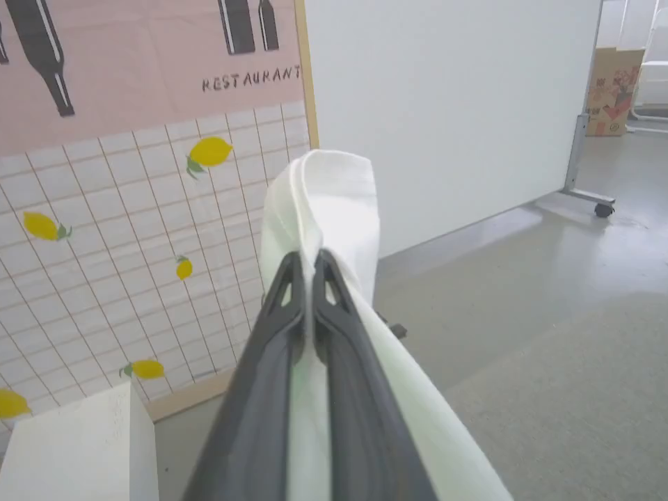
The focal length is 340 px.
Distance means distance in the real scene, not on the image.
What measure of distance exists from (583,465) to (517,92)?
1.064 meters

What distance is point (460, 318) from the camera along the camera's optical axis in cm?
95.3

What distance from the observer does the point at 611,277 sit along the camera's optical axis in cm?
105.1

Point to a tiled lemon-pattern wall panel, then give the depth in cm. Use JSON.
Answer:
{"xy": [82, 244], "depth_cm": 49.2}

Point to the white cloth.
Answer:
(332, 195)

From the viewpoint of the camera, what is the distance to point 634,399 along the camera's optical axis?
0.341 metres

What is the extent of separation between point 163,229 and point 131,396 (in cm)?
33.1

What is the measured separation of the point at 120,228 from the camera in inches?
20.08

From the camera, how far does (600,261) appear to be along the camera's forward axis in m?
1.118

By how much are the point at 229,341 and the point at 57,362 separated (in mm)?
307

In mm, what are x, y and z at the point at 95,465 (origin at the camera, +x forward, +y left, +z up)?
(501, 374, -341)

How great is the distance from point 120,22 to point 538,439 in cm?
65.4

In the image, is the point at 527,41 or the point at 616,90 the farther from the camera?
the point at 616,90

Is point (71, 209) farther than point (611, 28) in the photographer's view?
No

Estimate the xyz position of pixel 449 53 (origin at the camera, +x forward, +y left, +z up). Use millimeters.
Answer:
(886, -292, 502)

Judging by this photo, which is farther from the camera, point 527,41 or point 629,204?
point 629,204

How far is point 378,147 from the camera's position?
892 mm

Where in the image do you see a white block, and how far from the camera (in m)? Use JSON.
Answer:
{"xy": [82, 452], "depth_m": 0.517}

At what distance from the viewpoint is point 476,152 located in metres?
1.078

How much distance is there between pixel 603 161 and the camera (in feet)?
6.032
